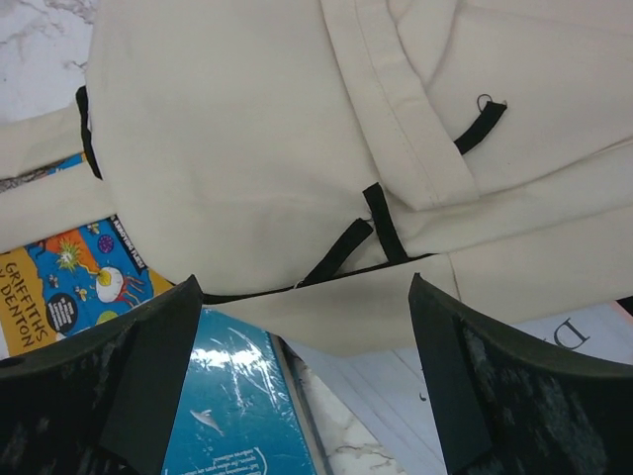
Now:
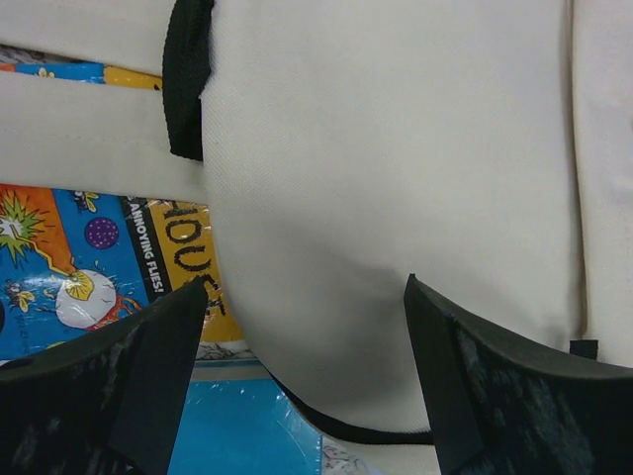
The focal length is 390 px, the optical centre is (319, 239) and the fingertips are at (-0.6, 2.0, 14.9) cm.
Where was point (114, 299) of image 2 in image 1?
[122, 279]
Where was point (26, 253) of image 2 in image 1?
[76, 268]
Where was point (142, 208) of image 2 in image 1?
[119, 222]
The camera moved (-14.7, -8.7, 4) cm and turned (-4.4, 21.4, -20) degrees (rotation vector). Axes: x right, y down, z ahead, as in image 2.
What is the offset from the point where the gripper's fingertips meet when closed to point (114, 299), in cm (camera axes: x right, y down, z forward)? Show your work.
Same point in image 1: (122, 279)
Lens distortion: small
With the camera's turn undone = (122, 279) rotated by (4.4, -21.4, 20) degrees = (-112, 133)
Parallax in x = -112 - 114 = -226 px
Pixels from centre = -112 - 319 = -431 px
Depth = (focal length * move right - pixels from centre * move ahead) / parallax = (390 * (-14.7) - (-431) * 4) / (-226) = (-5733 - (-1724)) / (-226) = -4009 / (-226) = 17.7 cm
Right of the camera = (x - centre x) * depth / focal length = (114 - 319) * 17.7 / 390 = -9.3 cm
Down from the camera = (y - centre y) * depth / focal length = (299 - 239) * 17.7 / 390 = 2.7 cm
Offset = (right, down, depth) - fingertips = (-9.3, 2.7, 17.7) - (-0.6, 2.0, 14.9) = (-8.7, 0.7, 2.8) cm
Between the fingers? no
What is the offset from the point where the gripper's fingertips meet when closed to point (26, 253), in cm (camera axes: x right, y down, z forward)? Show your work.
Same point in image 1: (76, 268)
Lens distortion: small
With the camera's turn undone = (76, 268) rotated by (4.4, -21.4, 20) degrees = (-191, 90)
Parallax in x = -191 - 26 = -217 px
Pixels from centre = -191 - 319 = -510 px
Depth = (focal length * move right - pixels from centre * move ahead) / parallax = (390 * (-14.7) - (-510) * 4) / (-217) = (-5733 - (-2040)) / (-217) = -3693 / (-217) = 17.0 cm
Right of the camera ≈ -13.0 cm
Down from the camera ≈ 0.6 cm
Offset = (right, down, depth) - fingertips = (-13.0, 0.6, 17.0) - (-0.6, 2.0, 14.9) = (-12.4, -1.4, 2.1) cm
Between the fingers? no
